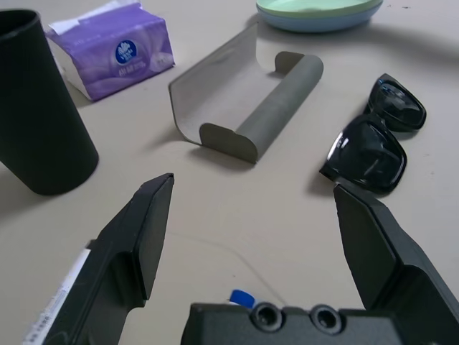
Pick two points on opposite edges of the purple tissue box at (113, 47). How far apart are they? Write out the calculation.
True size ≈ 8.5 cm
Endpoints: (99, 14), (129, 84)
Size in the image = √((129 - 99)² + (84 - 14)²) = 76 px
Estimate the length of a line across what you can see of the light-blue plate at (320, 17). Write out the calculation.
True size ≈ 15.3 cm
Endpoints: (264, 19), (371, 16)
Size in the image = √((371 - 264)² + (19 - 16)²) = 107 px
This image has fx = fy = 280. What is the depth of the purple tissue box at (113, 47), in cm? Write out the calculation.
Distance = focal length × true size / size in the image = 280 × 8.5 / 76 = 31.3 cm
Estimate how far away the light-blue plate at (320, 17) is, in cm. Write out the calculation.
Distance = focal length × true size / size in the image = 280 × 15.3 / 107 = 40.0 cm
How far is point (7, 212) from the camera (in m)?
0.222
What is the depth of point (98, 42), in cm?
30.0
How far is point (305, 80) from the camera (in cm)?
28.1
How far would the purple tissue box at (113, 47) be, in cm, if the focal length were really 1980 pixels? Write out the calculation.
Distance = focal length × true size / size in the image = 1980 × 8.5 / 76 = 221.4 cm
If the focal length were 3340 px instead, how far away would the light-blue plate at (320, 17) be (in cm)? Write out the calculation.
Distance = focal length × true size / size in the image = 3340 × 15.3 / 107 = 477.6 cm
